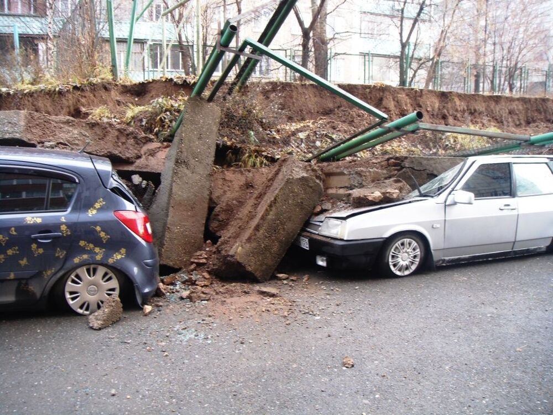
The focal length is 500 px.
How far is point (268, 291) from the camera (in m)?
5.719
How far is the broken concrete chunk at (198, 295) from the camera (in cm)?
563.3
